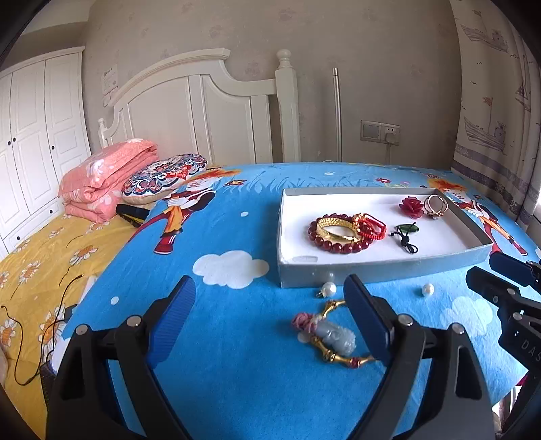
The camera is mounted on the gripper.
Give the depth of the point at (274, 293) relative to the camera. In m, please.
Maybe 0.196 metres.

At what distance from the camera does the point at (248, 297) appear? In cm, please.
That's 19.4 centimetres.

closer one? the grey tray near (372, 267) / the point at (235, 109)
The grey tray near (372, 267) sits closer.

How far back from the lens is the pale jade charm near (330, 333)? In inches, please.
The camera is 5.4 inches from the pale jade charm near (330, 333).

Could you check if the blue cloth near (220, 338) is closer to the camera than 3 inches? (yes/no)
no

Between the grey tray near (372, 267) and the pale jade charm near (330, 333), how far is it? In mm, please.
The distance is about 77 millimetres.

